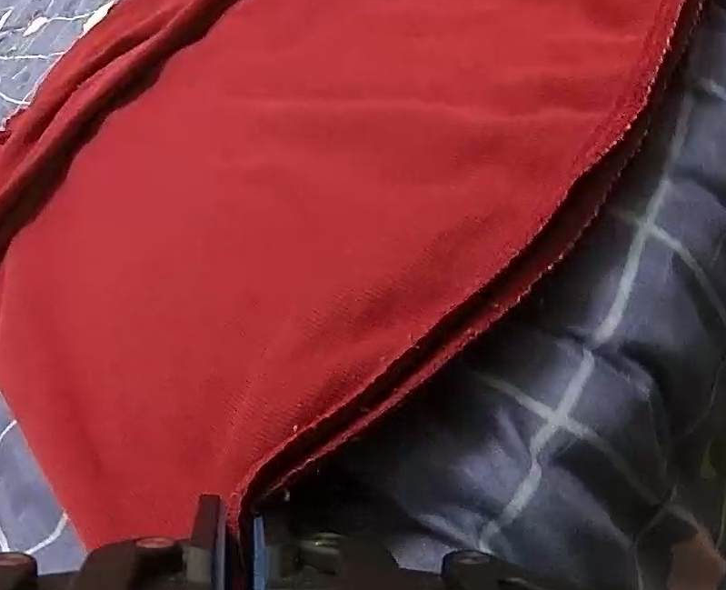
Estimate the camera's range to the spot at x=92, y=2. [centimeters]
Around 69.6 centimeters

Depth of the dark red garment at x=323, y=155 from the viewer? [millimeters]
Around 256 millimeters

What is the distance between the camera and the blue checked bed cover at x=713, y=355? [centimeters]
Around 19.9 centimeters

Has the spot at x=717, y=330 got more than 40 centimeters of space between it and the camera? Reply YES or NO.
NO

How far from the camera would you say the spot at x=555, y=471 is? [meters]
Around 0.160 meters

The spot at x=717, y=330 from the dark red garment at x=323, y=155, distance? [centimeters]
Around 15.6 centimeters

